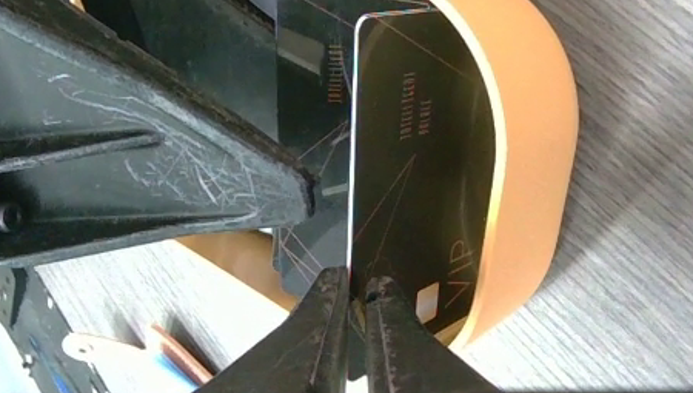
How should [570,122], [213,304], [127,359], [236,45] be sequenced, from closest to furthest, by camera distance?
1. [570,122]
2. [236,45]
3. [213,304]
4. [127,359]

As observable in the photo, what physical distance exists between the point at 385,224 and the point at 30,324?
0.444 meters

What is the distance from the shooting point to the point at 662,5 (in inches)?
5.64

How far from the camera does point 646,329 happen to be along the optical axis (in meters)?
0.163

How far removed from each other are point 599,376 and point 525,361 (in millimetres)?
23

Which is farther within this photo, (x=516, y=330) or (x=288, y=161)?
(x=516, y=330)

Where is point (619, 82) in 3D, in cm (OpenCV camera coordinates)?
(6.4, -2.7, 15.4)

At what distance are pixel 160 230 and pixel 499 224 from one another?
0.074 m

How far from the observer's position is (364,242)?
0.138 metres

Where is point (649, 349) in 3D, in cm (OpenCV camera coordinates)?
(7.6, 3.8, 16.4)

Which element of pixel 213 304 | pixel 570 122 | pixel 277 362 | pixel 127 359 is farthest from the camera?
pixel 127 359

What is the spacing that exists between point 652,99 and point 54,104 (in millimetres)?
132

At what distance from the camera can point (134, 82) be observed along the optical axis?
0.447 ft

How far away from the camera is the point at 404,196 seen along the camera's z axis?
14.5 centimetres

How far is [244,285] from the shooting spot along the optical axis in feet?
0.690

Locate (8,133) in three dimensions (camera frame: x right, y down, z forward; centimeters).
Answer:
(-7.5, -1.4, 15.1)

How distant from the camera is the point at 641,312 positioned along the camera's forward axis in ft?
0.535

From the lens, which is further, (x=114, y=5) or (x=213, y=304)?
(x=213, y=304)

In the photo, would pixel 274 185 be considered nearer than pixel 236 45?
Yes

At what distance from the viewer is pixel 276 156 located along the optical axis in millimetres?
141

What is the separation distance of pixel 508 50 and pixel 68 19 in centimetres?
9.0

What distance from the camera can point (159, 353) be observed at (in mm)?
331

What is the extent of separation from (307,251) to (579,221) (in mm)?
71
